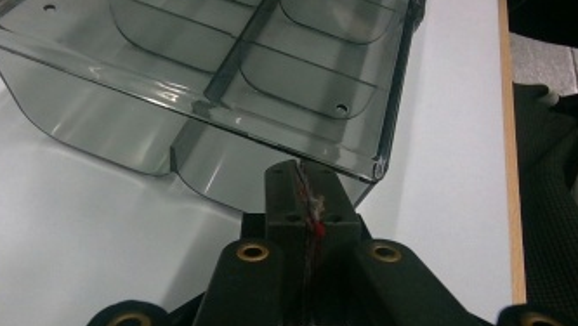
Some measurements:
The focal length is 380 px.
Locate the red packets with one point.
Not in view

How far away does point x=132, y=274 sit from the point where this was shot?
About 11.8 cm

